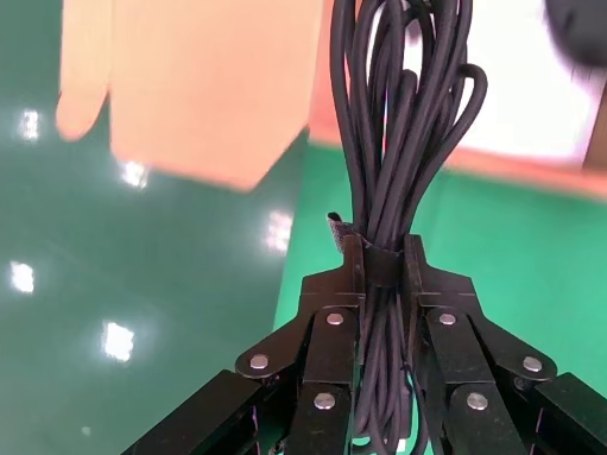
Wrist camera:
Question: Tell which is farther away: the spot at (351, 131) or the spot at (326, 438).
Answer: spot at (351, 131)

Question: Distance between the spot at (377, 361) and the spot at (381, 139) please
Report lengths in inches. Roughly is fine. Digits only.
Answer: 3

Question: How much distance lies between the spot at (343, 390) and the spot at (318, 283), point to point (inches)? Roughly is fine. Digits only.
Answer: 2

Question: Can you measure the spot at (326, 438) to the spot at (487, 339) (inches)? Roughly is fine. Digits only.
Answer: 2

